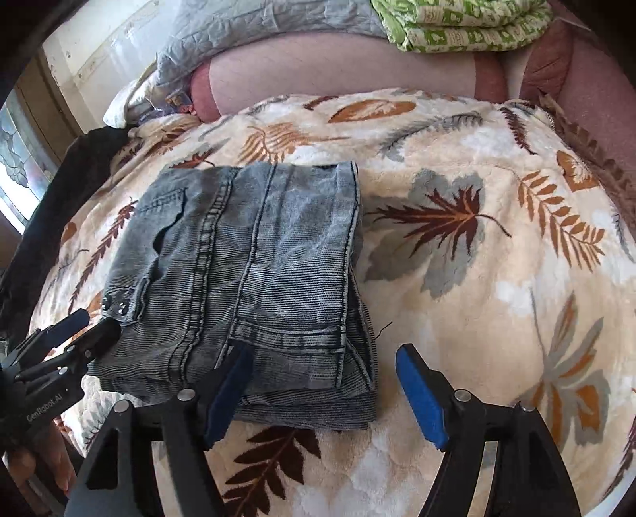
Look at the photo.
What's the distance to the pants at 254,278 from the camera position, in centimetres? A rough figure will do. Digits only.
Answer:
14
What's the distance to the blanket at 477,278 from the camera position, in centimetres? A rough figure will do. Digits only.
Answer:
15
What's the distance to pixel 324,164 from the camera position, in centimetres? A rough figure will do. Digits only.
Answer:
21
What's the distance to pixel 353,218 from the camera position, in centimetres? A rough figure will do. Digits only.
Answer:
15
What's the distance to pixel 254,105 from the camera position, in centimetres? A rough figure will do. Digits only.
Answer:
44
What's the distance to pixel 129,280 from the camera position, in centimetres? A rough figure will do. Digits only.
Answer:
15
